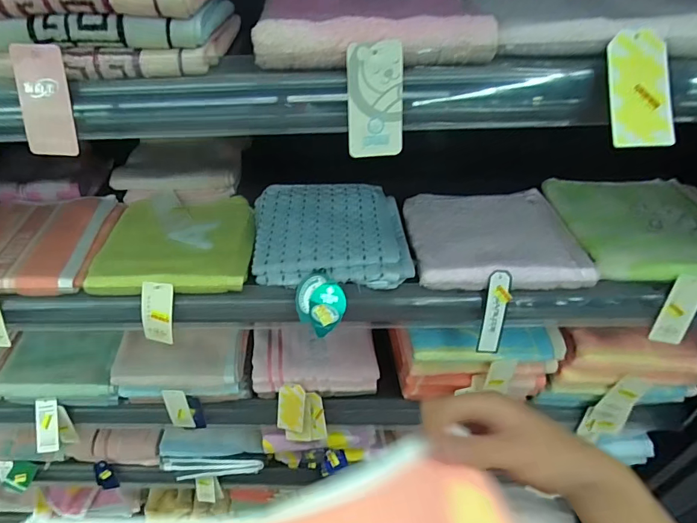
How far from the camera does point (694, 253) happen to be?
508mm

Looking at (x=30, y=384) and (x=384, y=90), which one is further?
(x=30, y=384)

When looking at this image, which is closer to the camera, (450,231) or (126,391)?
(450,231)

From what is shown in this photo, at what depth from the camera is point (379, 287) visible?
480 millimetres

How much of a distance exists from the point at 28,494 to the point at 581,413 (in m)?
1.270

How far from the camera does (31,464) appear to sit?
786 mm

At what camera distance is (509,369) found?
0.571 m

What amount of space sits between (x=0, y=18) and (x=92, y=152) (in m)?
0.411

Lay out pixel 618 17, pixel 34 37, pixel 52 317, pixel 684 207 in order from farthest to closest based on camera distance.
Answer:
1. pixel 684 207
2. pixel 52 317
3. pixel 618 17
4. pixel 34 37

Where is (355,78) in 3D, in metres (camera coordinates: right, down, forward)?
(0.003, -0.133, 0.307)

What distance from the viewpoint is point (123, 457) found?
0.789m

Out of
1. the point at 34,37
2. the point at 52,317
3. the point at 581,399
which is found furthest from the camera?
the point at 581,399

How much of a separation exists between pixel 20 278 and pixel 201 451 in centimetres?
47.4

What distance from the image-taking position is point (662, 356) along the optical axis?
0.579 metres

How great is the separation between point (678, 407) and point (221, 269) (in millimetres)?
681

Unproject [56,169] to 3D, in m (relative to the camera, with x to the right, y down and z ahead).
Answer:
(-0.476, -0.151, 0.633)

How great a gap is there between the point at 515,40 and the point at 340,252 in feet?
0.866

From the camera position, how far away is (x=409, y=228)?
0.547m

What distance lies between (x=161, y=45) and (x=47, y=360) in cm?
57.6

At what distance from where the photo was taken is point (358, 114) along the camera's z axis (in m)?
0.317

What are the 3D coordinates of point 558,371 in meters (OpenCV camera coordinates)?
(0.277, 0.148, 0.597)

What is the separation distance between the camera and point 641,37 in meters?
0.311
